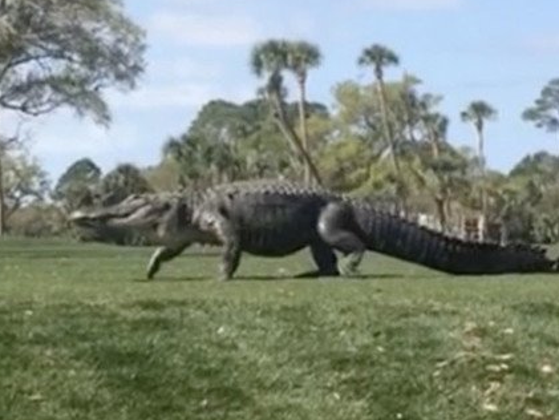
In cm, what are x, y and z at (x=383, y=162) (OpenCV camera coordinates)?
(421, -192, 7148)

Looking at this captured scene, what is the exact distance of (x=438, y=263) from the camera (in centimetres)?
1617

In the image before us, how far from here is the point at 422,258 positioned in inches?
635

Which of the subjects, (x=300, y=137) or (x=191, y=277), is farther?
(x=300, y=137)

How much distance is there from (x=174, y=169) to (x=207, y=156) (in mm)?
1337

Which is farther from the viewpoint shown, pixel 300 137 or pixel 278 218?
pixel 300 137

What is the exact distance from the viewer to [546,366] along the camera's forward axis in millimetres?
10524

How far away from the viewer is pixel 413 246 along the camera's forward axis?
52.8ft

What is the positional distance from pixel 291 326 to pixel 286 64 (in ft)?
183

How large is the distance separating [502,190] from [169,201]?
6019 cm

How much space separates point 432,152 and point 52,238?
3054 cm

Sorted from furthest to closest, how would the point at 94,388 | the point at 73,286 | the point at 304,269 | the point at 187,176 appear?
1. the point at 187,176
2. the point at 304,269
3. the point at 73,286
4. the point at 94,388

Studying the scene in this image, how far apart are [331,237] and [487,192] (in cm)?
5743

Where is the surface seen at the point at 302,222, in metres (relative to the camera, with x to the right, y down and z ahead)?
(0.20, 0.11, 15.53)

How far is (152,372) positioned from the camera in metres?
10.4

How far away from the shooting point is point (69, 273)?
17.7m

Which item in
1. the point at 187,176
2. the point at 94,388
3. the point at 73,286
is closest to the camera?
the point at 94,388

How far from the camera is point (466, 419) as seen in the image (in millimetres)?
9724

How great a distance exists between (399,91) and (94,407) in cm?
6642

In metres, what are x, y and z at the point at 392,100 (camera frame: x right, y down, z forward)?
(4.85, -4.71, 75.41)

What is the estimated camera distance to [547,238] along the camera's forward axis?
59.0 m

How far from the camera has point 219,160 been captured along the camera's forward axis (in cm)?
6283

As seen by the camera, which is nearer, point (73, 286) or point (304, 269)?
point (73, 286)
